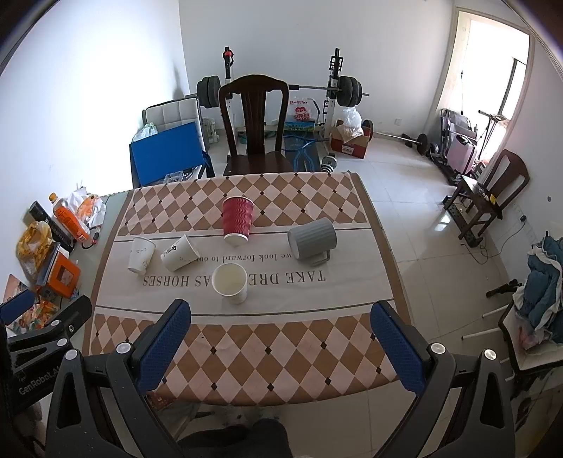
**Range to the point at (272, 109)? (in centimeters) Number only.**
201.5

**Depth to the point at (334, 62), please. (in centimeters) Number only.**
147.6

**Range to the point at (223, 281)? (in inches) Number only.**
17.8

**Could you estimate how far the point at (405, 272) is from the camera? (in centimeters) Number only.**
131.2

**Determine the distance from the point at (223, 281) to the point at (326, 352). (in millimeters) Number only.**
275

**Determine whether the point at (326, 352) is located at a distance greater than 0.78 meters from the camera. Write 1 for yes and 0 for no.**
0

